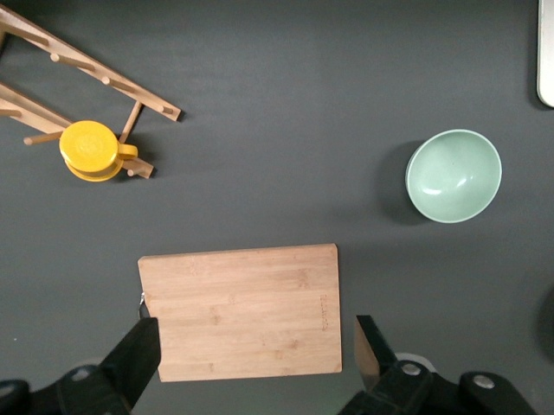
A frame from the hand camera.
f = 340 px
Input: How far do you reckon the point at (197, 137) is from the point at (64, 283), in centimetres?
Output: approximately 35.0 centimetres
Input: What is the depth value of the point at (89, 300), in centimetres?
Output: approximately 58.6 centimetres
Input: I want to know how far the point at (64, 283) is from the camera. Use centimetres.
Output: approximately 58.0 centimetres
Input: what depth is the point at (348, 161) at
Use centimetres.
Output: approximately 52.8 centimetres
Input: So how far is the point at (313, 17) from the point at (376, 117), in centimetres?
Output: approximately 17.2 centimetres
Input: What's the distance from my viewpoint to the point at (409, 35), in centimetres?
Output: approximately 48.8 centimetres
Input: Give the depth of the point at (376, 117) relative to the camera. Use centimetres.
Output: approximately 51.3 centimetres
